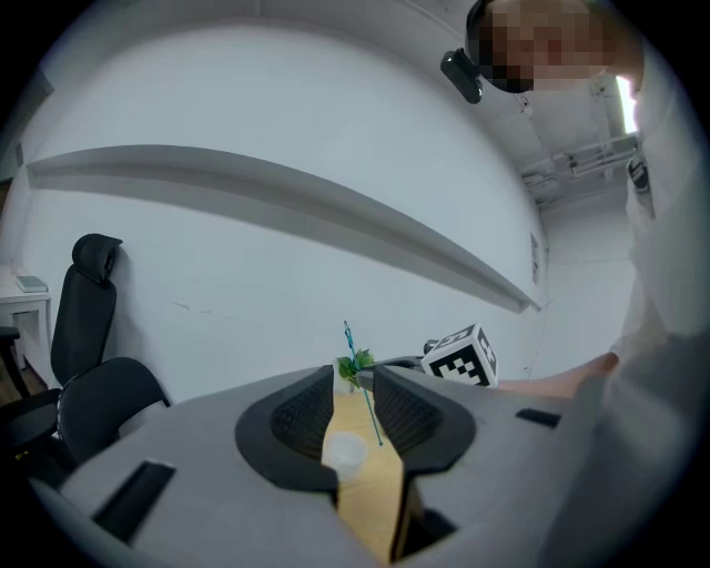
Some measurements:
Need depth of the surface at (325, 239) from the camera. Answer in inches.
25.2 in.
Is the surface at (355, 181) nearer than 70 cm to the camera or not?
Yep.
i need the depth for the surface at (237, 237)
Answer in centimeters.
52.1 cm.
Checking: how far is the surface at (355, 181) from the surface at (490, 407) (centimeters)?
61.3 cm.
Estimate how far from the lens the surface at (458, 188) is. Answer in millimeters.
748 mm.
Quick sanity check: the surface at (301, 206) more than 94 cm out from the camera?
Nope.
